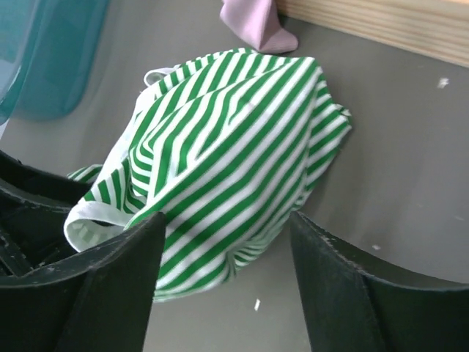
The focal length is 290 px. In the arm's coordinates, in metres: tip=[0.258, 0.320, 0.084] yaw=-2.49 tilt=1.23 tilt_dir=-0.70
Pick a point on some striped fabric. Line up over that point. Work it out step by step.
Striped fabric: pixel (233, 139)
Where the gripper would land: (229, 217)
Offset right in the image ≈ 0.008 m
Offset up in the image ≈ 0.039 m
Image right, in the arm's axes = (cos(yaw), sin(yaw)) = (cos(-2.49), sin(-2.49)) = (-0.795, -0.606)
Image up, in the arm's axes = (-sin(yaw), cos(yaw)) = (0.606, -0.795)
Move = offset right · image right + offset up · image up = 0.008 · (-0.795, -0.606) + 0.039 · (0.606, -0.795) = (0.017, -0.036) m
New position = tip + move = (0.258, 0.320) + (0.017, -0.036) = (0.275, 0.284) m
Length of the move = √(0.017² + (-0.036)²) = 0.040 m
Lined up already (within 0.02 m)? 0.040 ≥ 0.02, so no
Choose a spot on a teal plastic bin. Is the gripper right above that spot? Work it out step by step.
Teal plastic bin: pixel (49, 37)
Where the gripper would land: (229, 217)
Offset right in the image ≈ -0.231 m
Offset up in the image ≈ 0.218 m
Image right, in the arm's axes = (cos(yaw), sin(yaw)) = (cos(-2.49), sin(-2.49)) = (-0.795, -0.606)
Image up, in the arm's axes = (-sin(yaw), cos(yaw)) = (0.606, -0.795)
Move = offset right · image right + offset up · image up = -0.231 · (-0.795, -0.606) + 0.218 · (0.606, -0.795) = (0.316, -0.033) m
New position = tip + move = (0.258, 0.320) + (0.316, -0.033) = (0.574, 0.287) m
Length of the move = √(0.316² + (-0.033)²) = 0.318 m
Lined up (within 0.02 m)? 0.318 ≥ 0.02, so no
